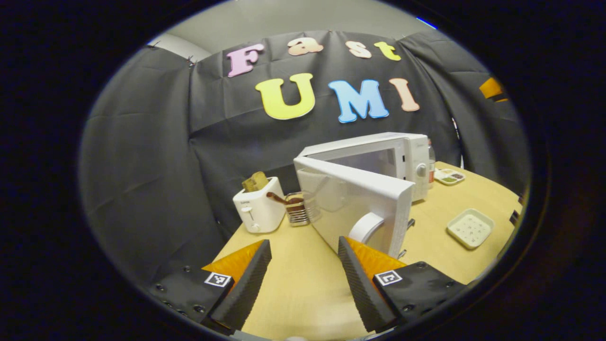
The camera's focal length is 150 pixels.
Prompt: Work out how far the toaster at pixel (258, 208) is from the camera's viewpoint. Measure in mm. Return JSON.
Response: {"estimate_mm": 481}

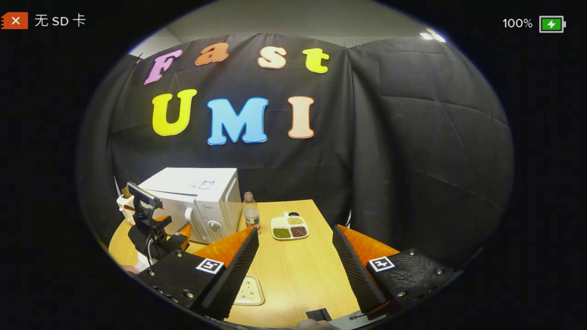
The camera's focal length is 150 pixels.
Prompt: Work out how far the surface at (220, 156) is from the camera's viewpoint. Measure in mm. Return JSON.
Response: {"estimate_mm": 774}

